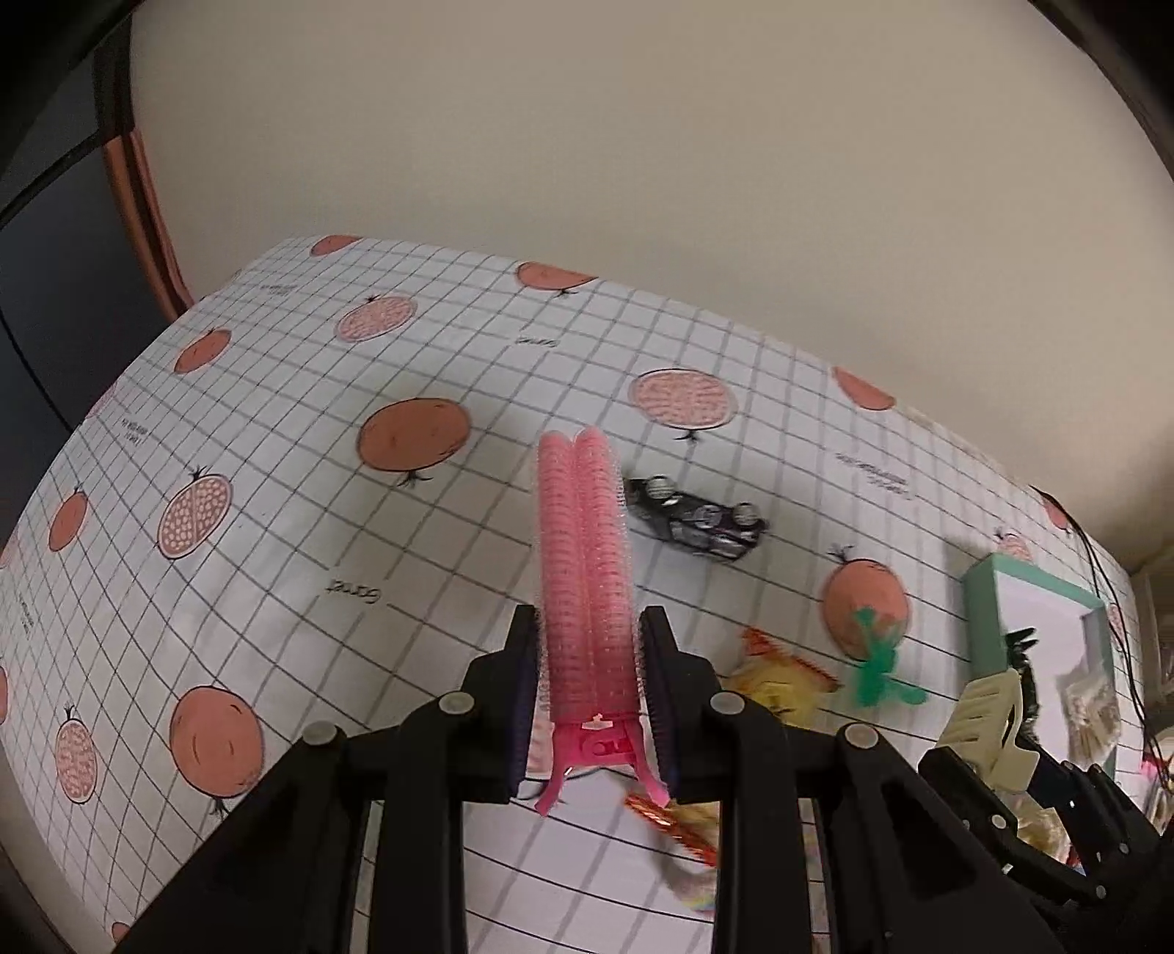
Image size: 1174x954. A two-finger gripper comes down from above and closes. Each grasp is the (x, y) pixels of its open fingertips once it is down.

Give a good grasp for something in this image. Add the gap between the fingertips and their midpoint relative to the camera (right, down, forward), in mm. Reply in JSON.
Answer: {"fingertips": [[649, 584], [744, 495]], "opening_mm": 80, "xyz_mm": [60, 16, 226]}

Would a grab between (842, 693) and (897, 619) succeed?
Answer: No

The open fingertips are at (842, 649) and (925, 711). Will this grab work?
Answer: Yes

